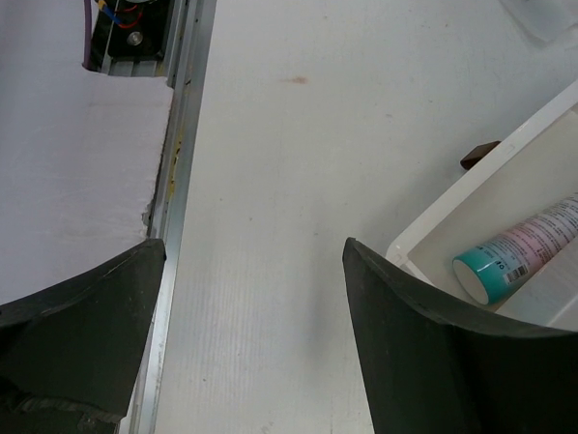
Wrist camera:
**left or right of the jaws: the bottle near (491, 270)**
right

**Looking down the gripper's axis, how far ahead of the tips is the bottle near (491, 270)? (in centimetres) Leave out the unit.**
6.2

